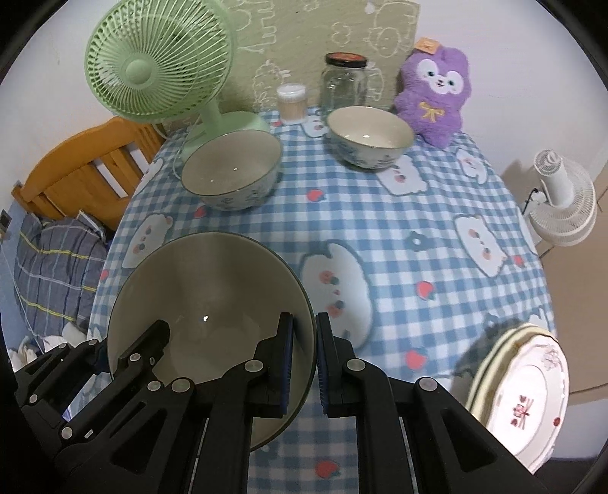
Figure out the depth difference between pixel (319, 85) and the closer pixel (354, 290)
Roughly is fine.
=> 135 mm
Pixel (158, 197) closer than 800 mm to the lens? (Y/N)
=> Y
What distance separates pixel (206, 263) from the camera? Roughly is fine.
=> 147 mm
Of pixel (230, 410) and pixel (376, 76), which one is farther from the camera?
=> pixel (376, 76)
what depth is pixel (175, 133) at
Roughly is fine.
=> 428 mm
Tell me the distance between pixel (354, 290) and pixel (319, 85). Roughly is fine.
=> 411 mm
